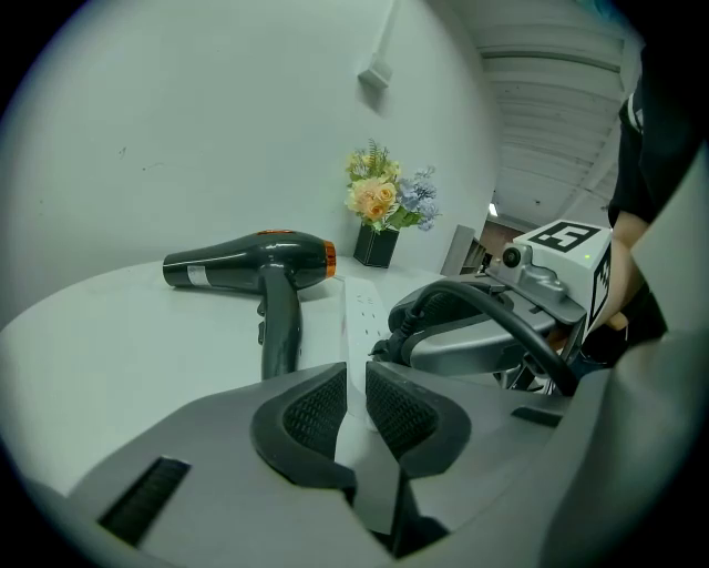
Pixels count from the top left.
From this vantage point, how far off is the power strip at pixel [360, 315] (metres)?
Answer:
Maybe 0.189 m.
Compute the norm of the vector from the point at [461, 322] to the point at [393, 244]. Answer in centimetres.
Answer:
Roughly 43.3 cm in a straight line.
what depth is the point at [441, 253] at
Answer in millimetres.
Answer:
Roughly 1098 mm from the viewpoint.
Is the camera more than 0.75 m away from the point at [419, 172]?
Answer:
No.
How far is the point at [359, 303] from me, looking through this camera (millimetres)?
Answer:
Close to 212 mm.
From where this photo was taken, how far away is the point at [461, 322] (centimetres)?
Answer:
Around 9.6 cm.
